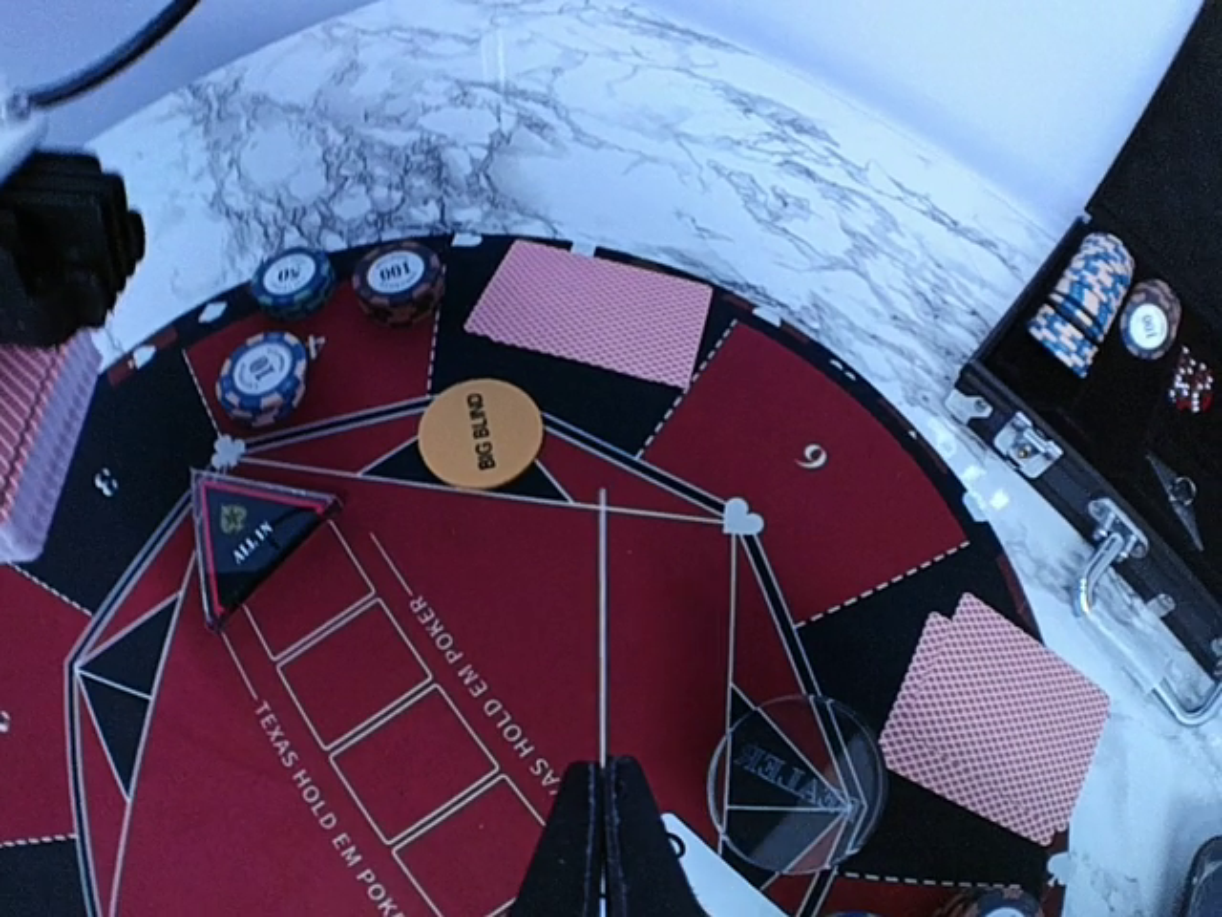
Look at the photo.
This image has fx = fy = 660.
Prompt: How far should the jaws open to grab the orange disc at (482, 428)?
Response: Around 4.9 cm, I'd say.

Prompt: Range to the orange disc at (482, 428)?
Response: Approximately 25.2 cm.

